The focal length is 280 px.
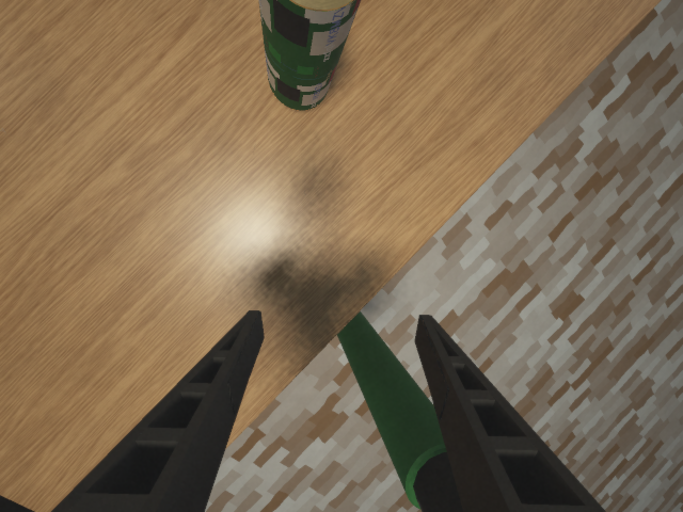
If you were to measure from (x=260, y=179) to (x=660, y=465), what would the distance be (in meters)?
2.602

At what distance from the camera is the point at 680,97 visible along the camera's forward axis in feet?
3.951

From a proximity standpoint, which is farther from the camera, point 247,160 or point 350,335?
point 350,335

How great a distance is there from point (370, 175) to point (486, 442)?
0.776 ft

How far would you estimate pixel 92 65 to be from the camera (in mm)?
214

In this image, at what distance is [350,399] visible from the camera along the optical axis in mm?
1101

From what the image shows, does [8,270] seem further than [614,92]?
No

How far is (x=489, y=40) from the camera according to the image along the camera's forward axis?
10.79 inches

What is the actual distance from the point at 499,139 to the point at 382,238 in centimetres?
16.4

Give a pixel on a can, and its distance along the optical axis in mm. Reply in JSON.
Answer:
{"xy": [304, 46], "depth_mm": 151}

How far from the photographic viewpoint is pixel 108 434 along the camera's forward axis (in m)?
0.258

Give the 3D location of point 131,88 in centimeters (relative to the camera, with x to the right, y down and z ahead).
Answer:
(-16.7, -13.4, 22.1)

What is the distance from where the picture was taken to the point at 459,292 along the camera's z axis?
112.8 cm

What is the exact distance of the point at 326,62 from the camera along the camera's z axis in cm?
17.1

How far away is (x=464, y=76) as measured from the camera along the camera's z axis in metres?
0.274

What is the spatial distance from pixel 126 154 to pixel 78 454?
0.276 meters

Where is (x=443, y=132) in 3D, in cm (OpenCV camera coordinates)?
(10.2, -12.4, 27.9)

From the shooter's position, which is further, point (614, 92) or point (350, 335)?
point (614, 92)
